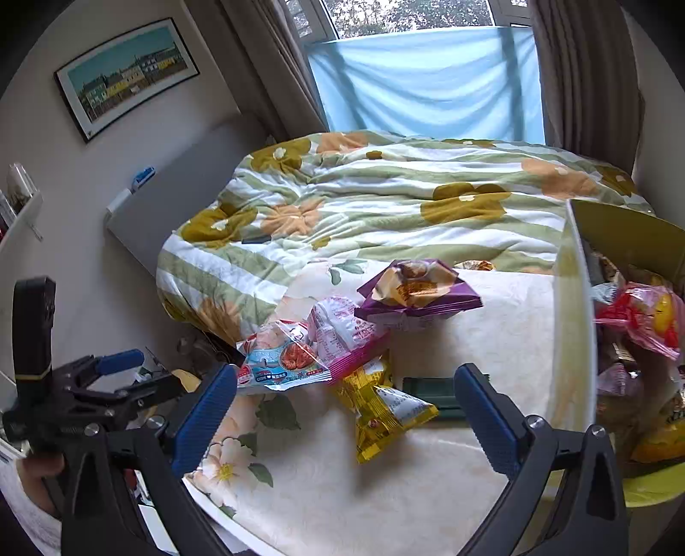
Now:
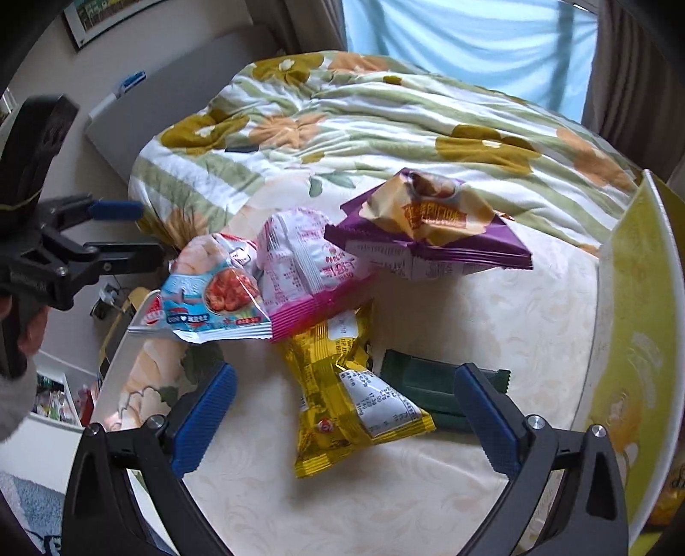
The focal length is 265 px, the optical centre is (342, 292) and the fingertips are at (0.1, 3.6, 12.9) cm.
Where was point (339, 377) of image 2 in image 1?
[377, 392]
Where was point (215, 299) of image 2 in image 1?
[288, 362]
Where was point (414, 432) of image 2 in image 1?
[427, 417]
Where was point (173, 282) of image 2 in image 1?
[256, 354]
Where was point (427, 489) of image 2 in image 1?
[448, 464]
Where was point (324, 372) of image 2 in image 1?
[367, 392]
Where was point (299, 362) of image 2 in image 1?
[349, 392]
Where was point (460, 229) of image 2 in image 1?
[433, 294]
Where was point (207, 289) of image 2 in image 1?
[282, 357]
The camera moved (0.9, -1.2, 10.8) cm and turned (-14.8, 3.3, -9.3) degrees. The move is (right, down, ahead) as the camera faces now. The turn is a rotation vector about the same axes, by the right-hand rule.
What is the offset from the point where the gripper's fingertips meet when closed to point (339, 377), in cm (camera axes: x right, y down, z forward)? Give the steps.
Match in image 1: (377, 392)
Lens distortion: too large to triangulate
Depth by eye ≈ 13.9 cm
Right of the camera ≈ -0.2 cm
Down from the camera ≈ 4.7 cm
From the fingertips = (right, down, depth) - fingertips = (-0.2, 4.7, 13.9) - (0.1, 3.6, 12.9) = (-0.3, 1.1, 1.0) cm
Between the fingers? maybe
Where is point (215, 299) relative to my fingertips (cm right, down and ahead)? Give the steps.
Match in image 1: (288, 362)
Lens distortion: too large to triangulate
Depth by eye ≈ 16.2 cm
Right of the camera ≈ -8.5 cm
Down from the camera ≈ 0.5 cm
From the fingertips = (right, down, depth) - fingertips = (-8.5, 0.5, 16.2) - (0.1, 3.6, 12.9) = (-8.6, -3.1, 3.3) cm
Between the fingers? no
